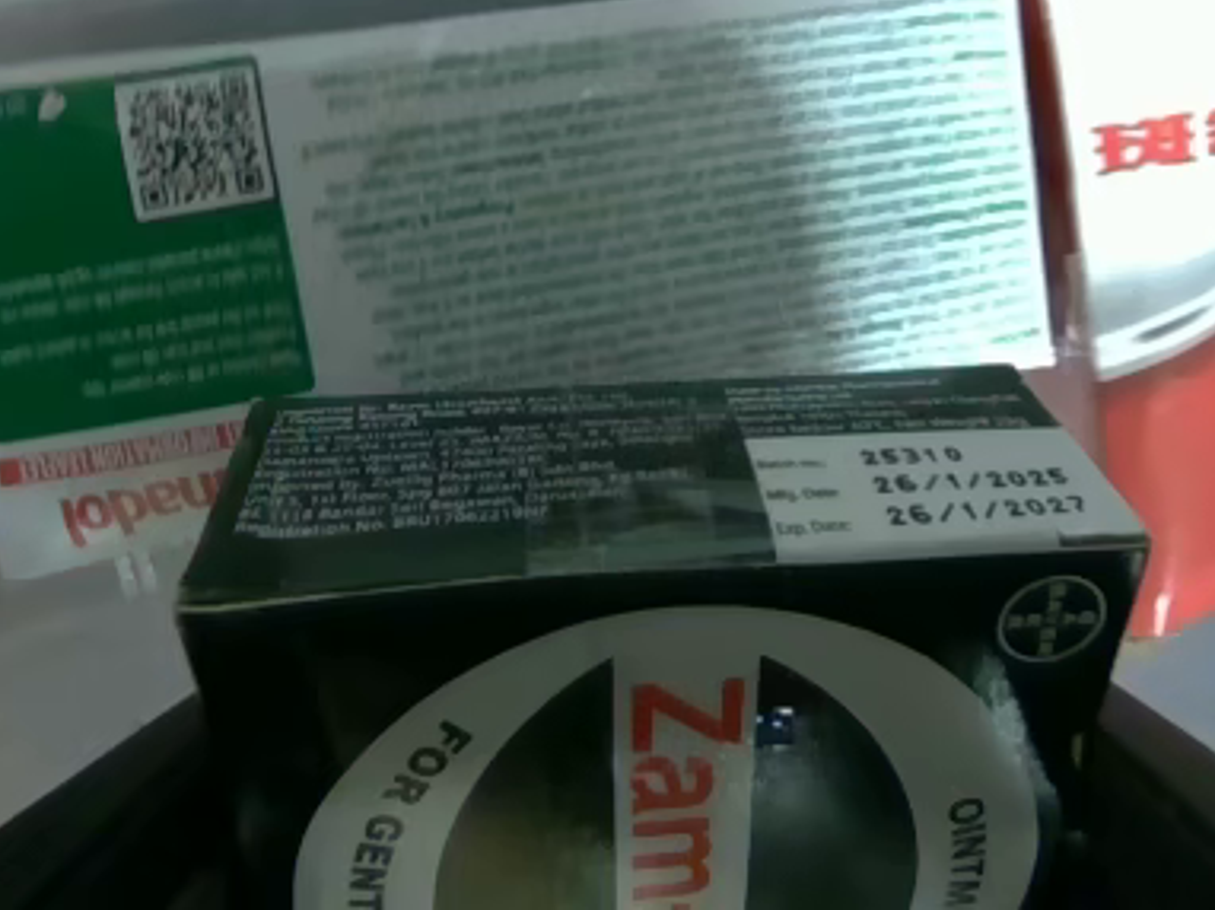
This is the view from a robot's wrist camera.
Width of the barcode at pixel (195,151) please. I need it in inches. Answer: 0.5
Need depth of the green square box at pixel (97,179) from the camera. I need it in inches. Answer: 4.0
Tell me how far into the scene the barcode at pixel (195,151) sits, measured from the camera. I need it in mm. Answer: 103
